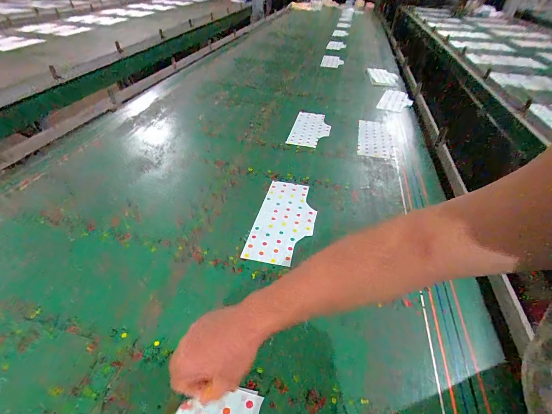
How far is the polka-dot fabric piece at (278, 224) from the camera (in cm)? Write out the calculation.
Opposite edges: (302, 185), (268, 264)
Physical size ≈ 20.5 cm
Size in pixels = √((302 − 268)² + (264 − 185)²) = 86 px
Focal length ≈ 300 px
Depth = focal length × physical size ÷ size in pixels = 300 × 20.5 ÷ 86 = 71.5 cm
